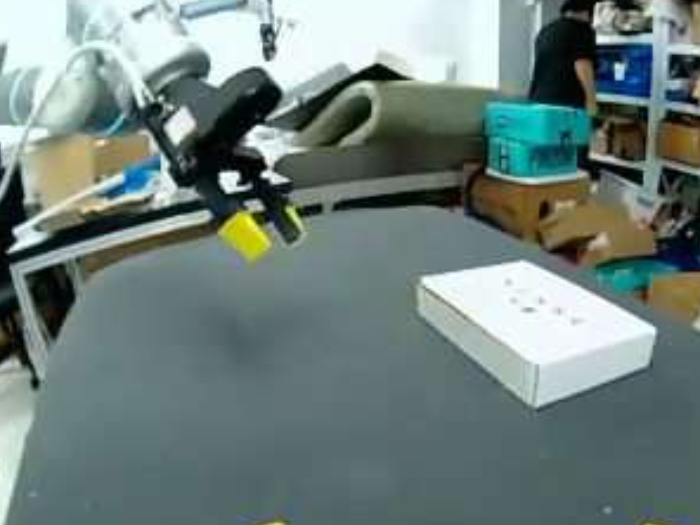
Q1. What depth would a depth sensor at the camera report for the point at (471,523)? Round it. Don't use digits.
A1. twenty-six centimetres

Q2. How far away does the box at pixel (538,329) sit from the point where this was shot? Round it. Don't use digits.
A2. forty centimetres

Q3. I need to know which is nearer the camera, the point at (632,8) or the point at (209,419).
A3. the point at (209,419)

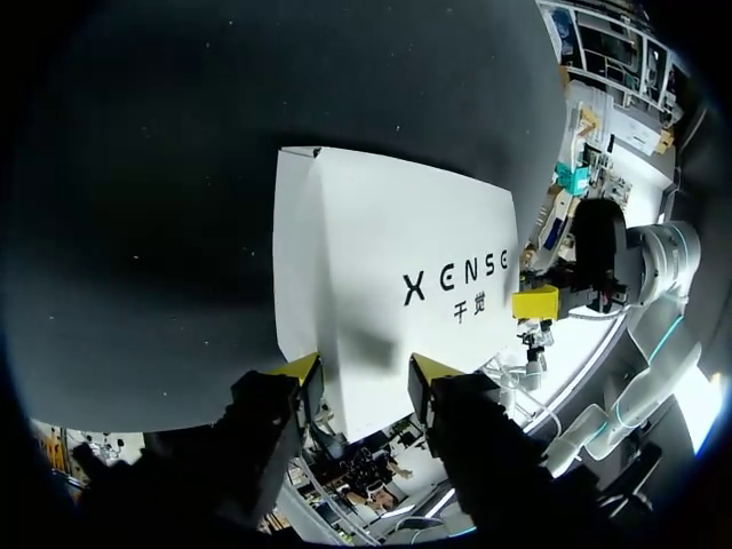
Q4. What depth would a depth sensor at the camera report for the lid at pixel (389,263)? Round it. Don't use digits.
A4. eleven centimetres

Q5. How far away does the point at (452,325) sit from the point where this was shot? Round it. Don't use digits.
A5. fourteen centimetres

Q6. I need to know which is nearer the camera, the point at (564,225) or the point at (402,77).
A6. the point at (402,77)

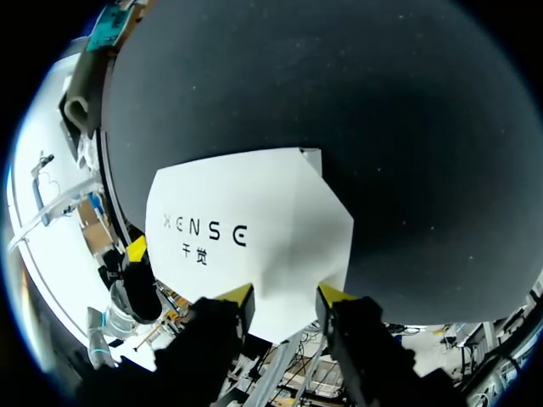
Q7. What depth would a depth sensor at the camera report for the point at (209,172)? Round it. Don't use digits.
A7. fifteen centimetres

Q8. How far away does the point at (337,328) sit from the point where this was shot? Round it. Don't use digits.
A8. seven centimetres

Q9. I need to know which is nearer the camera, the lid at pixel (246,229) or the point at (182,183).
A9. the lid at pixel (246,229)

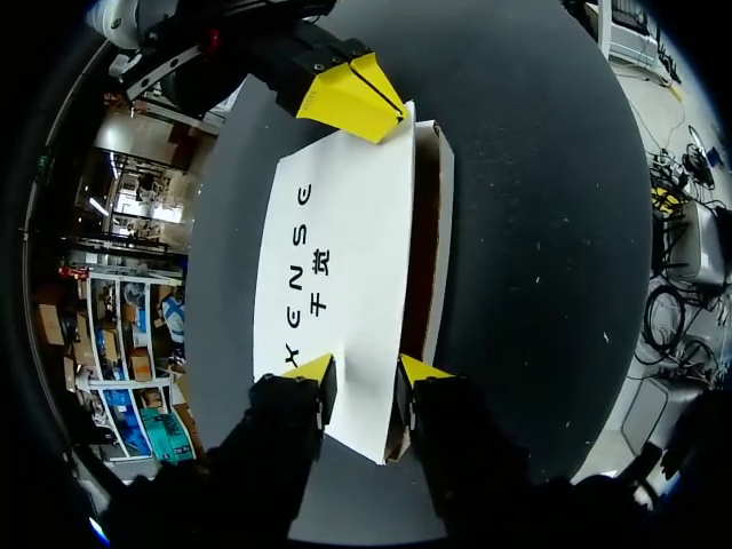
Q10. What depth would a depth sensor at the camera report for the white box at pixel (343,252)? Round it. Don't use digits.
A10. twelve centimetres

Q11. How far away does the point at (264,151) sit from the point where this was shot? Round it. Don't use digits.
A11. twenty-seven centimetres

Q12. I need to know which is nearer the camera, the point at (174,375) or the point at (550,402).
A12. the point at (550,402)

